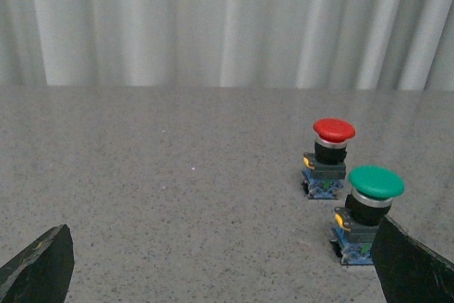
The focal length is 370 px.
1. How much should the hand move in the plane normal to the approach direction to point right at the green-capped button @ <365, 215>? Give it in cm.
12.7 centimetres to the right / 10.5 centimetres down
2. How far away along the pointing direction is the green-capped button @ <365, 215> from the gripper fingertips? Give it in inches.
5.4 inches
